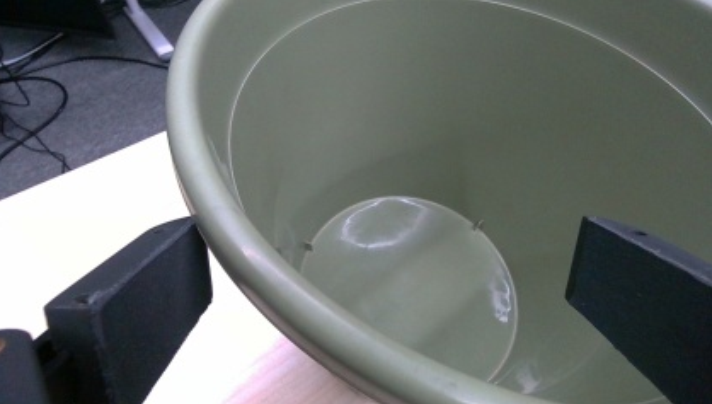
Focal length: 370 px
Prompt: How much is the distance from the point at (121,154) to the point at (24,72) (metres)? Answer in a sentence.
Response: The actual distance between the point at (121,154) and the point at (24,72) is close to 1.54 m.

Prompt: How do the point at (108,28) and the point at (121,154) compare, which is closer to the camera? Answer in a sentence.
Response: Comparing the point at (108,28) and the point at (121,154), the smaller distance from the camera belongs to the point at (121,154).

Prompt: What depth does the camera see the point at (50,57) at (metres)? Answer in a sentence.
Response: In this image, the depth of the point at (50,57) is roughly 1.45 m.

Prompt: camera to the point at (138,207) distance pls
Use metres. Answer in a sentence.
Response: Relative to the camera, the point at (138,207) sits at a depth of 0.31 m.

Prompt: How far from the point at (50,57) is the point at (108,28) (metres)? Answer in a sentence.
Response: Between the point at (108,28) and the point at (50,57), the distance is 0.33 m.

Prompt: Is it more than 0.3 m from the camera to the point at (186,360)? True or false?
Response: false

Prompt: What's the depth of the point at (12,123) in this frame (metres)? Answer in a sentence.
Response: The depth of the point at (12,123) is 1.24 m.

